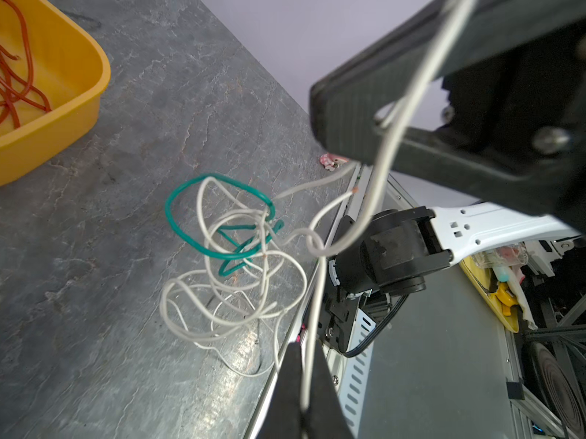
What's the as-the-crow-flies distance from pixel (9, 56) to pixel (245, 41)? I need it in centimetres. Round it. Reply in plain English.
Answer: I get 34 cm.
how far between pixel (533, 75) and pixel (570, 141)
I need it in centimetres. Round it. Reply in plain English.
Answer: Straight line: 2 cm.
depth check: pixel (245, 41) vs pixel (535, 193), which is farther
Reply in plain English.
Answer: pixel (245, 41)
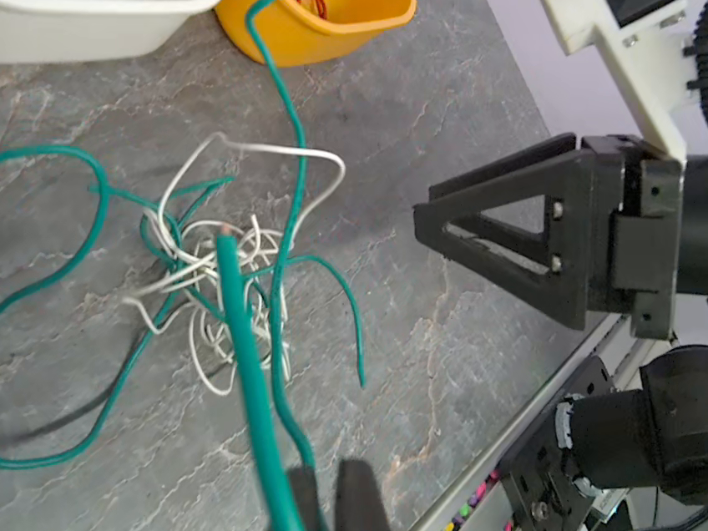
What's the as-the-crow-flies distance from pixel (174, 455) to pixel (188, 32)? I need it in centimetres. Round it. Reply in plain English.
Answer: I get 23 cm.
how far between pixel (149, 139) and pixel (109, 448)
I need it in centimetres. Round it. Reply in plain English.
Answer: Straight line: 15 cm.
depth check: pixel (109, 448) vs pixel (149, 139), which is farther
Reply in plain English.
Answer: pixel (149, 139)
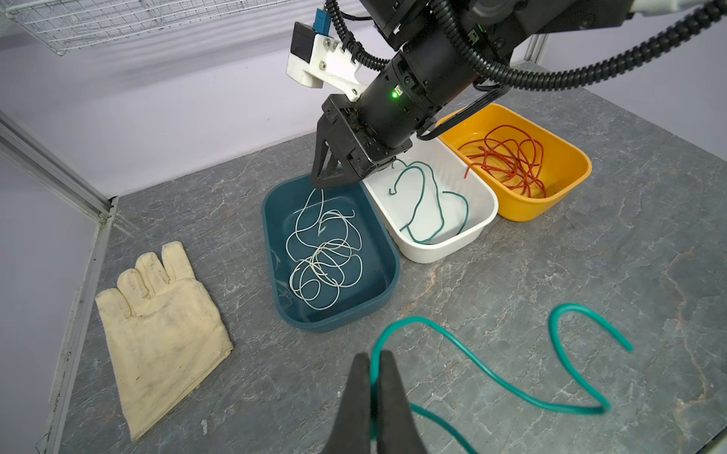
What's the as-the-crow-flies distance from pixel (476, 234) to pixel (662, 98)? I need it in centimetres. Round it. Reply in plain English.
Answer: I get 55 cm.
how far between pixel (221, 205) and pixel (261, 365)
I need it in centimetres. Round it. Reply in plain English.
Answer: Straight line: 31 cm.
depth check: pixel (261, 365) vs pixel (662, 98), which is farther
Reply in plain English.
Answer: pixel (662, 98)
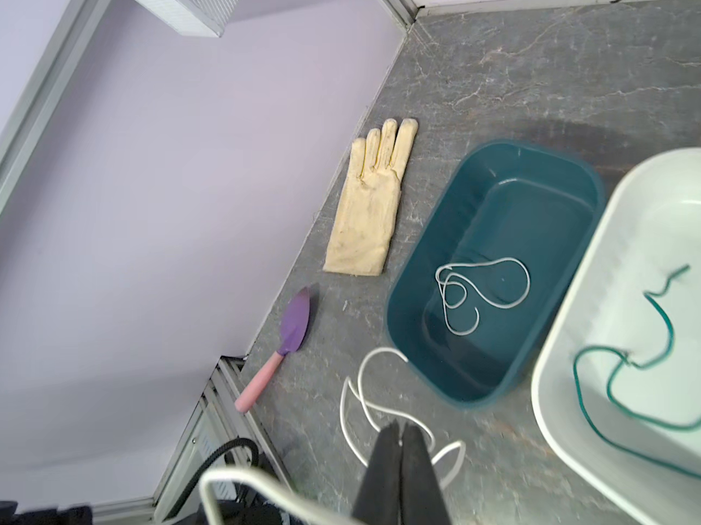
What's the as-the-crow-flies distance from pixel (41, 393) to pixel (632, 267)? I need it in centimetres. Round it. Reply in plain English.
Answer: I get 79 cm.
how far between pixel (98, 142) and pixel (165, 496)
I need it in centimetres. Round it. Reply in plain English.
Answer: Straight line: 61 cm.
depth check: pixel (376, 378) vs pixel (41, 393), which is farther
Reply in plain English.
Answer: pixel (41, 393)
